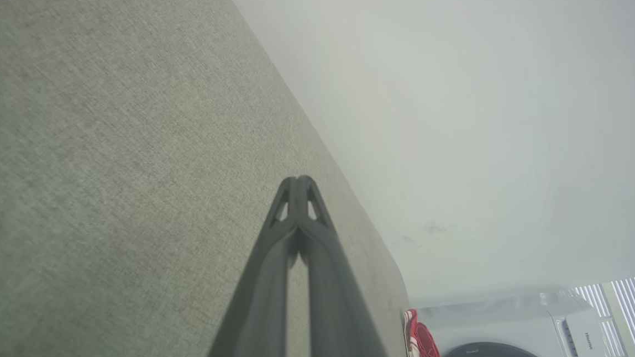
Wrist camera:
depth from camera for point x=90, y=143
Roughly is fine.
14cm
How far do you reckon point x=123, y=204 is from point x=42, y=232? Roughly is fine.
4cm
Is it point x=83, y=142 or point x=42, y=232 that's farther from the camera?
point x=83, y=142
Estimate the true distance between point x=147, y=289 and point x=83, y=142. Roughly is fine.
9cm
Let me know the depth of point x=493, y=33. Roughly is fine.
52cm
